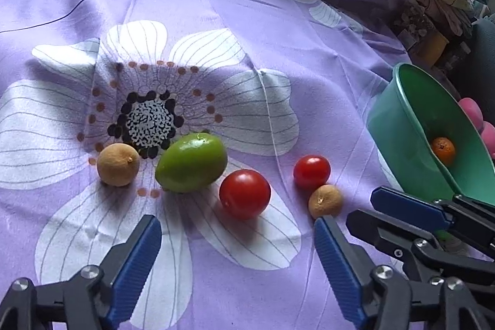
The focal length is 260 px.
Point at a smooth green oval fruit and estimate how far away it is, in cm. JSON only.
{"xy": [192, 163], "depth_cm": 15.0}
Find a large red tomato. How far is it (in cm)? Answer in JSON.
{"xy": [245, 194], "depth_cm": 15.5}
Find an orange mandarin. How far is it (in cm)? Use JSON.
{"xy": [443, 150], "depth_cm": 26.9}
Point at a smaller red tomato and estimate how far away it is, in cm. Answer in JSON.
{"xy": [312, 172], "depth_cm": 18.6}
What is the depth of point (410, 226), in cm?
11.9
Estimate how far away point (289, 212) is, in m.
0.182
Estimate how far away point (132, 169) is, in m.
0.145
